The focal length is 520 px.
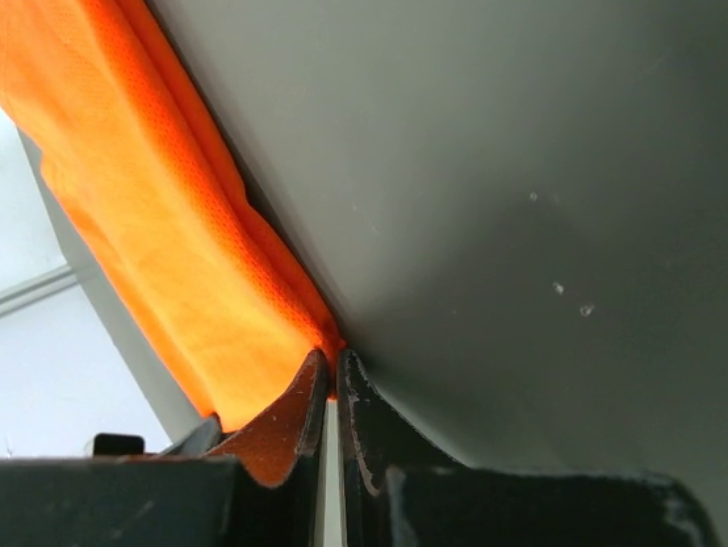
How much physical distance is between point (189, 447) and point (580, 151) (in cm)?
31.0

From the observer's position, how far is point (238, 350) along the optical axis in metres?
0.19

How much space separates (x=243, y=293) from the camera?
153 millimetres

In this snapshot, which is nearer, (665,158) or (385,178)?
(665,158)

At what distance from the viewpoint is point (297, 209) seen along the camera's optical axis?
0.445ft

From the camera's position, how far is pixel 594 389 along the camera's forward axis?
8.5cm

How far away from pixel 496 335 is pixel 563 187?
34mm

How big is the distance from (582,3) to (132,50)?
12.2cm

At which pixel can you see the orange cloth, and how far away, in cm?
(153, 220), 18.3 cm

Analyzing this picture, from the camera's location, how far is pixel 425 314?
0.11 m

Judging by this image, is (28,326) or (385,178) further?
(28,326)

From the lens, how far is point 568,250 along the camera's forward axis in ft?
0.26

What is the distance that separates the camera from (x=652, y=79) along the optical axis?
6.0 cm

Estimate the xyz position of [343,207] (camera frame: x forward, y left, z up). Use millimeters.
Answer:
(119, 5, 15)

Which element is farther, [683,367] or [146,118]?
[146,118]

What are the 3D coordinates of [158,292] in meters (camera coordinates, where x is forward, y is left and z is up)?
(0.217, 0.088, -0.008)

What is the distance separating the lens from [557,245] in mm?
79
